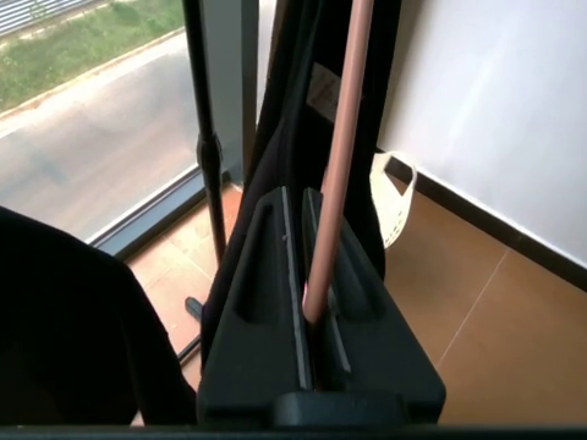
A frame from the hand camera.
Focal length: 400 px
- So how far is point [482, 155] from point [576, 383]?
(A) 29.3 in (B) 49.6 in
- (A)
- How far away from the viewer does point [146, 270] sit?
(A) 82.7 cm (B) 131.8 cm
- (B)
